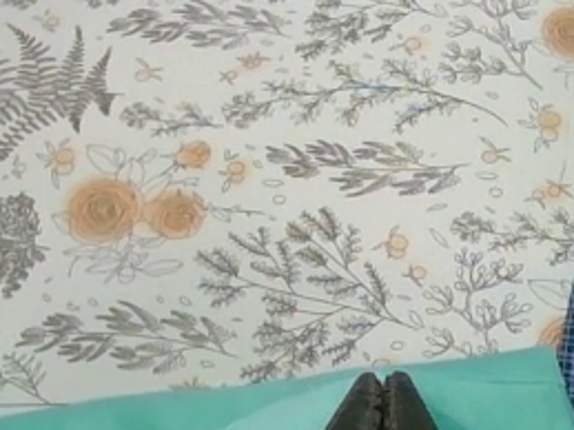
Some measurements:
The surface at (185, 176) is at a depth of 49.1 centimeters.
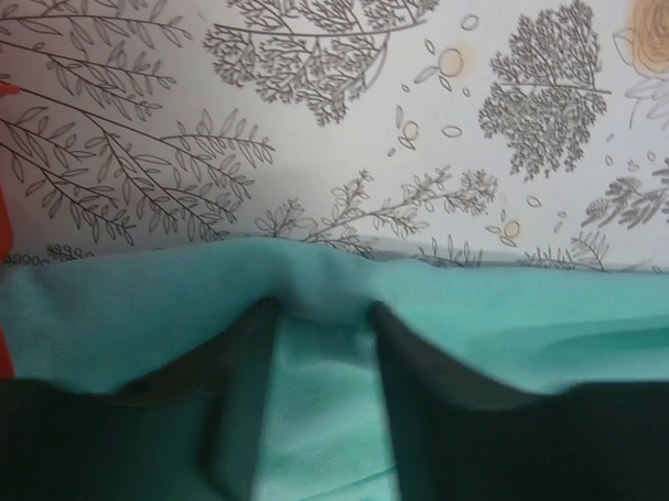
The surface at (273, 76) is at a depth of 12.8 centimeters.
